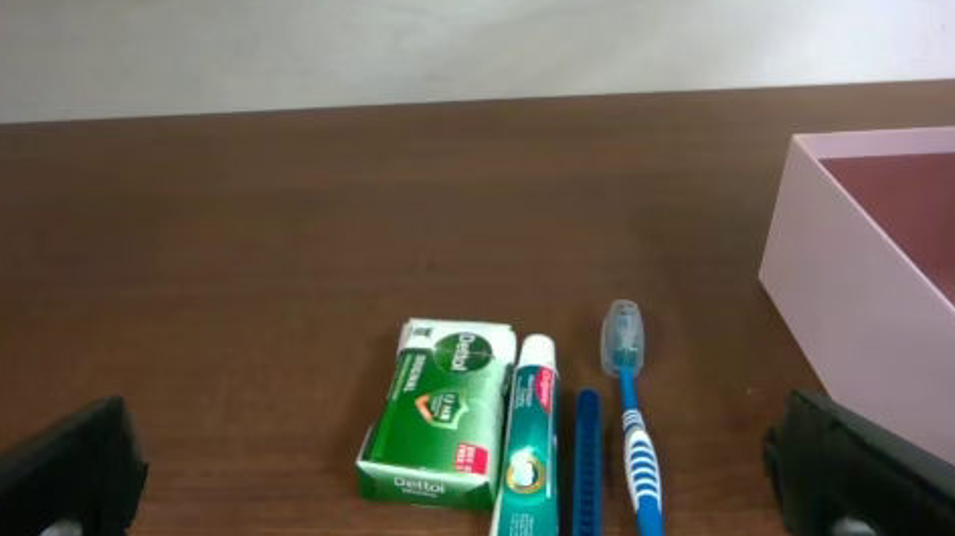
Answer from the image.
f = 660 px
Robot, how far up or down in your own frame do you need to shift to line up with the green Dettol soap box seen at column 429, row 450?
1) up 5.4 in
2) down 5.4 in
2
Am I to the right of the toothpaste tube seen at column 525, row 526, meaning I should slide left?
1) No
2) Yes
1
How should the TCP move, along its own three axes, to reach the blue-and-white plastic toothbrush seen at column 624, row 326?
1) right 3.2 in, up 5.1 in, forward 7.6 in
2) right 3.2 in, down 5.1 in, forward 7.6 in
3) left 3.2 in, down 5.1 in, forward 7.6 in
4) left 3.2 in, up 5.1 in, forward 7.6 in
2
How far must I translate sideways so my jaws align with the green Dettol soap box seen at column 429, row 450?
Left 0.5 in.
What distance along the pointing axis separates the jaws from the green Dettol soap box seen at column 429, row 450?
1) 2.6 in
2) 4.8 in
2
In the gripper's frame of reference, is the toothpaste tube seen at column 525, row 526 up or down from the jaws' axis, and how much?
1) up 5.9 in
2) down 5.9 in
2
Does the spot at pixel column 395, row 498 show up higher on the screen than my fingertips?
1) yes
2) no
2
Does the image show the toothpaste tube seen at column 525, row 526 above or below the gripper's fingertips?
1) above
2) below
2
